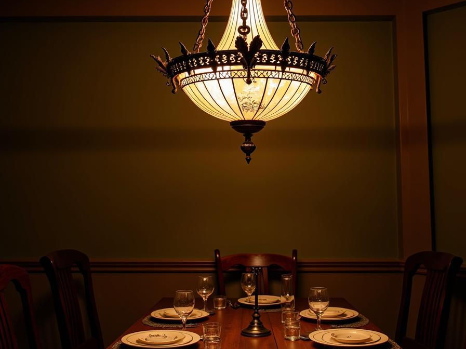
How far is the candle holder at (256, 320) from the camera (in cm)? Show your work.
Opposite edges: (259, 267), (247, 336)
Physical size ≈ 27.6 cm
Size in pixels = √((259 − 247)² + (336 − 267)²) = 70 px
Focal length ≈ 570 px
Distance = focal length × physical size / size in pixels = 570 × 27.6 / 70 = 224.7 cm
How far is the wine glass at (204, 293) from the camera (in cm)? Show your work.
Opposite edges: (206, 275), (206, 310)
Physical size ≈ 15.1 cm
Size in pixels = 310 − 275 = 35 px
Distance = focal length × physical size / size in pixels = 570 × 15.1 / 35 = 245.9 cm
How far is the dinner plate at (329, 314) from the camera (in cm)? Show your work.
Opposite edges: (299, 313), (359, 313)
Physical size ≈ 25.5 cm
Size in pixels = 359 − 299 = 60 px
Distance = focal length × physical size / size in pixels = 570 × 25.5 / 60 = 242.2 cm
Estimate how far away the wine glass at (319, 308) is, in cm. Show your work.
Opposite edges: (318, 287), (318, 329)
Physical size ≈ 15.6 cm
Size in pixels = 329 − 287 = 42 px
Distance = focal length × physical size / size in pixels = 570 × 15.6 / 42 = 211.7 cm
